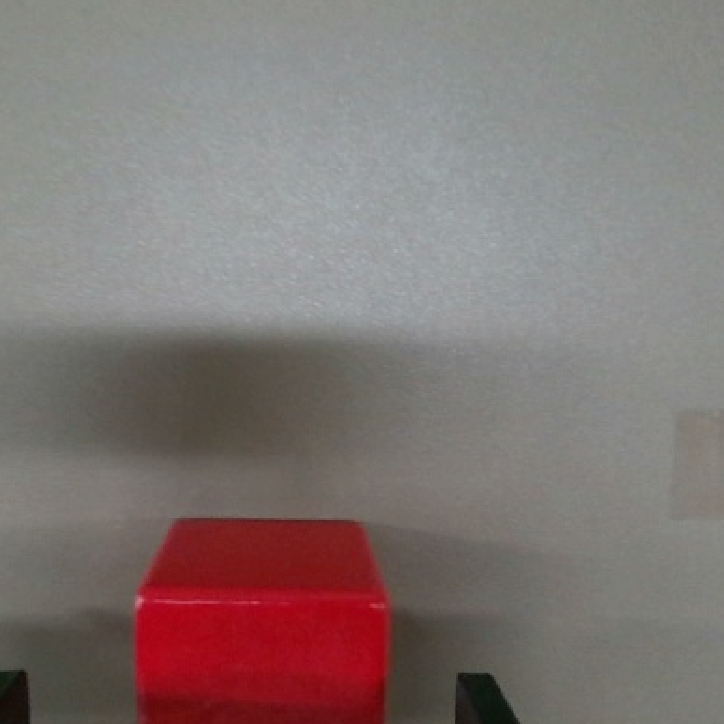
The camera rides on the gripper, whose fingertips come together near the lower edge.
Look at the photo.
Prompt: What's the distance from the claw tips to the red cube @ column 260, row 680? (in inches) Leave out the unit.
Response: 0.9

